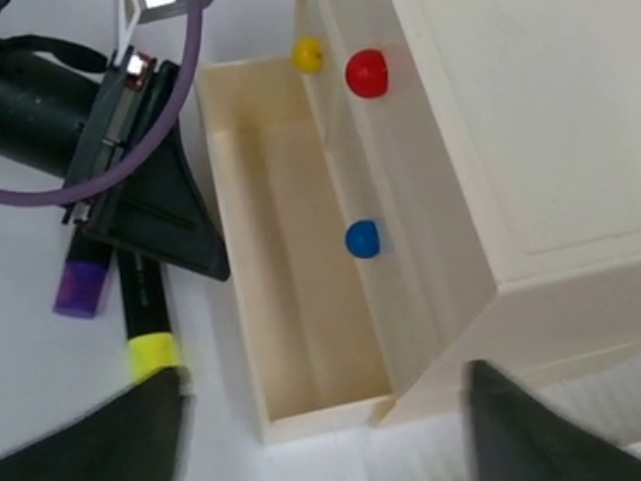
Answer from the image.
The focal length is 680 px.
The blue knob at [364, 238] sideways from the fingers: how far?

1.3 cm right

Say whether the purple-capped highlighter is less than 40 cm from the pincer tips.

yes

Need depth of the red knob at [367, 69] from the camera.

about 26.3 cm

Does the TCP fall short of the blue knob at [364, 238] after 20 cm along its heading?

no

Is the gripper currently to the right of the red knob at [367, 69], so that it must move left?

no

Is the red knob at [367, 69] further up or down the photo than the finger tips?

up

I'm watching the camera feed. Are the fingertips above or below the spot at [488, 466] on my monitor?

above

